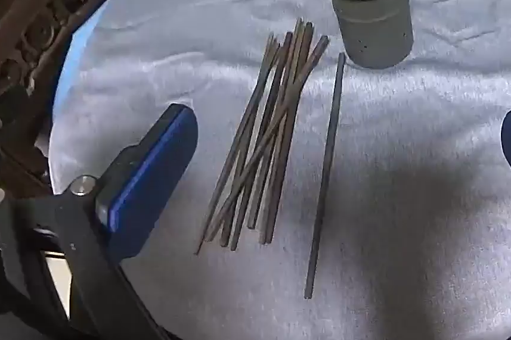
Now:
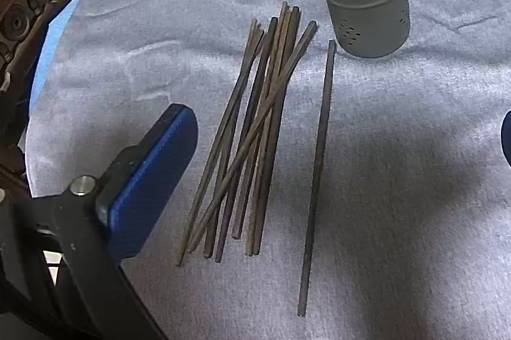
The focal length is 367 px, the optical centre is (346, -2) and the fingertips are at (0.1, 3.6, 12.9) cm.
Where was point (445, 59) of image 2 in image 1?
[444, 69]
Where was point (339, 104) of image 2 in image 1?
[347, 109]
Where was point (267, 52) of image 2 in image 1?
[282, 63]
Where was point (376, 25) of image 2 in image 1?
[381, 39]
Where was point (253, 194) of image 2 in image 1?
[267, 189]
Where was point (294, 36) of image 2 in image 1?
[307, 48]
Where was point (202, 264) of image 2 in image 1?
[218, 252]
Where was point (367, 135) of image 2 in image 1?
[372, 137]
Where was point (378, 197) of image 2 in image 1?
[381, 192]
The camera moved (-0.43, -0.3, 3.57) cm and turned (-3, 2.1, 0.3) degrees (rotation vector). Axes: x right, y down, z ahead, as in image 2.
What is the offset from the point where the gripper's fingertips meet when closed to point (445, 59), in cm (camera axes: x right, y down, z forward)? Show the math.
In image 1: (444, 69)
Lens distortion: too large to triangulate
Estimated depth ≈ 31.0 cm
Right of the camera ≈ 8.7 cm
Down from the camera ≈ 5.3 cm
From the fingertips = (right, down, depth) − fingertips = (8.7, 5.3, 31.0) − (0.1, 3.6, 12.9) = (8.6, 1.7, 18.1) cm
Between the fingers? no
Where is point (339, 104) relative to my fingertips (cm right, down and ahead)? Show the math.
In image 1: (347, 109)
Lens distortion: too large to triangulate
Estimated depth ≈ 30.0 cm
Right of the camera ≈ -0.6 cm
Down from the camera ≈ 8.9 cm
From the fingertips = (right, down, depth) − fingertips = (-0.6, 8.9, 30.0) − (0.1, 3.6, 12.9) = (-0.7, 5.3, 17.1) cm
Between the fingers? no
